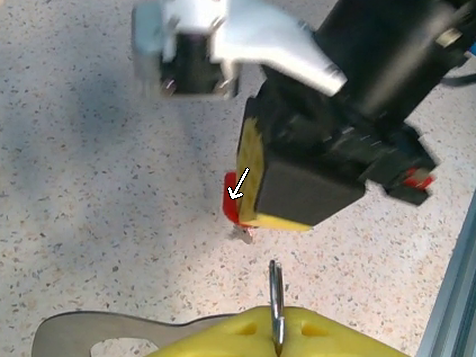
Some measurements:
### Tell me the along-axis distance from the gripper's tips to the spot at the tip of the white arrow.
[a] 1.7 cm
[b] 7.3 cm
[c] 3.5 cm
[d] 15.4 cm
[d] 15.4 cm

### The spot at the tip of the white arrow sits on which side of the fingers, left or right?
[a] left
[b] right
[a] left

